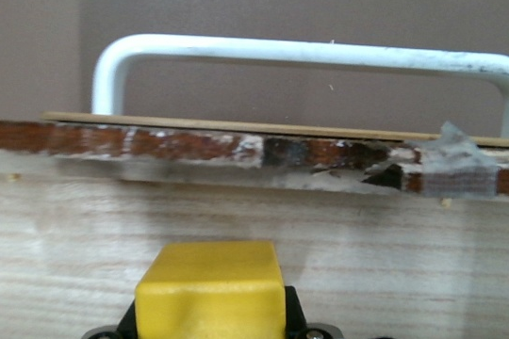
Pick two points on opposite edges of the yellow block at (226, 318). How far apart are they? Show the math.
True size ≈ 4.9 cm
Endpoints: (137, 318), (285, 318)
Size in the image = 285 − 137 = 148 px
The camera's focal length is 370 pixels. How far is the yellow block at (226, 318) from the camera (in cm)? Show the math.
Distance from the camera = focal length × true size / size in the image = 370 × 4.9 / 148 = 12.3 cm
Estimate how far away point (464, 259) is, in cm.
17.1
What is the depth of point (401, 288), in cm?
17.3
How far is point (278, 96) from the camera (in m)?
0.271
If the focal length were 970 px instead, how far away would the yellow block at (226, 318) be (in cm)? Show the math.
Distance from the camera = focal length × true size / size in the image = 970 × 4.9 / 148 = 32.1 cm
